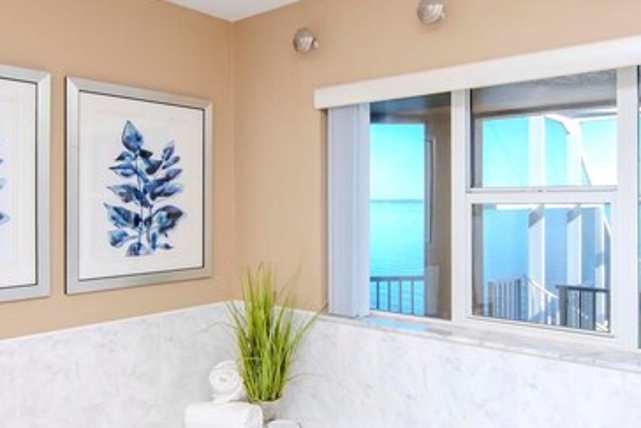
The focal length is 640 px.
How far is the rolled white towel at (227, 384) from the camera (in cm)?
294.1
